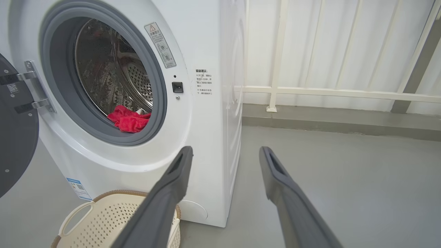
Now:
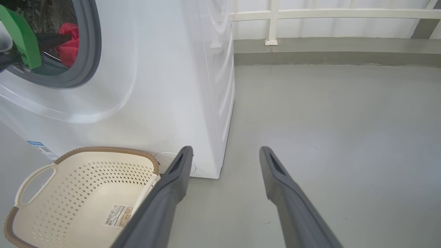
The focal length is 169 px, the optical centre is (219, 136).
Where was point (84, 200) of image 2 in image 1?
[106, 237]
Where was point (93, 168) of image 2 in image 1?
[119, 208]
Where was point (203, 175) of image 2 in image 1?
[212, 223]
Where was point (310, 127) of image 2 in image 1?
[304, 186]
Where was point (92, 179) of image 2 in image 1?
[116, 217]
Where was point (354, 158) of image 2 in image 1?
[341, 217]
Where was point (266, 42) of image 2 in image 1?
[267, 109]
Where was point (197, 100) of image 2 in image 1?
[219, 166]
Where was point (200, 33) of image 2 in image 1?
[226, 126]
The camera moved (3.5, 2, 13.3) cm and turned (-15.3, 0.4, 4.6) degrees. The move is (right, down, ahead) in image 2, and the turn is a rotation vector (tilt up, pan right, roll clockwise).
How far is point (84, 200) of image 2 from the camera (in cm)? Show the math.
Same point in image 1: (106, 237)
Lens distortion: small
Without the rotation = (106, 237) rotated by (15.3, -0.4, -4.6) degrees = (123, 191)
Shift in x = 123 - 84 = 39 px
Pixels from centre = 123 - 219 = -96 px
Depth = (focal length * move right - pixels from centre * move ahead) / shift = (169 * 3.5 - (-96) * 13.3) / 39 = (591.5 - (-1276.8)) / 39 = 1868.3 / 39 = 47.9 cm
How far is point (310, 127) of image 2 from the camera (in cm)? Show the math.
Same point in image 1: (304, 186)
Lens distortion: small
Without the rotation = (304, 186) rotated by (15.3, -0.4, -4.6) degrees = (301, 133)
Shift in x = 301 - 310 = -9 px, too small to triangulate
Estimated depth ~ 61.3 cm
